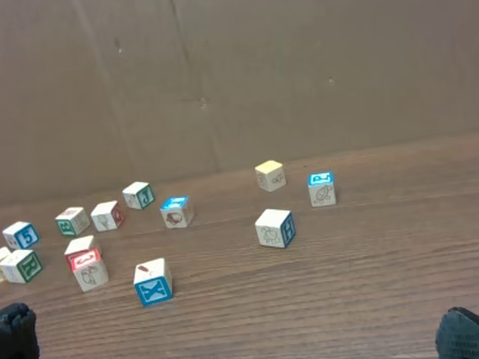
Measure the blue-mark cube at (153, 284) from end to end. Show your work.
Actual size ≈ 3.9 cm
Edge pixels: (147, 263), (159, 301)
Apparent size = sqrt((159 - 147)^2 + (301 - 263)^2) = 40 px
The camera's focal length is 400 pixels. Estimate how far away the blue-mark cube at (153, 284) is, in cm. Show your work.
Depth = focal length * actual size / apparent size = 400 * 3.9 / 40 = 39.0 cm
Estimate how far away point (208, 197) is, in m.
0.588
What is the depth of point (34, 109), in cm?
66.4
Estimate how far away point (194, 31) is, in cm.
56.8
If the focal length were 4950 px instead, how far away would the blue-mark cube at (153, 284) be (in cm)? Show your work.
Depth = focal length * actual size / apparent size = 4950 * 3.9 / 40 = 482.6 cm
